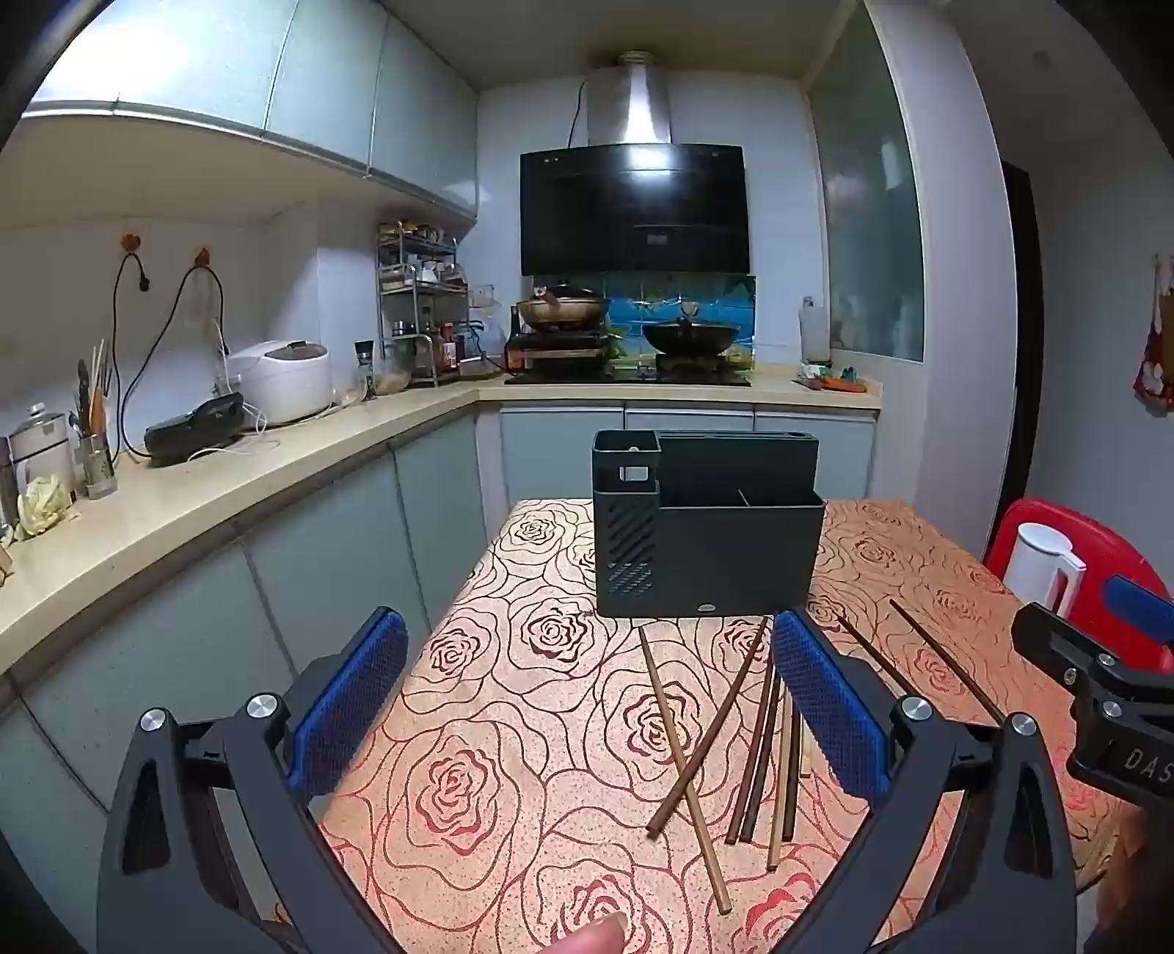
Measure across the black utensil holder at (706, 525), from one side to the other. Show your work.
Real span ≈ 17.1 cm
Edge pixels: (708, 433), (708, 615)
Apparent span = 615 - 433 = 182 px
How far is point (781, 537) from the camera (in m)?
0.374
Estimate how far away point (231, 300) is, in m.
0.950
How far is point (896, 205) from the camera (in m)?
0.810
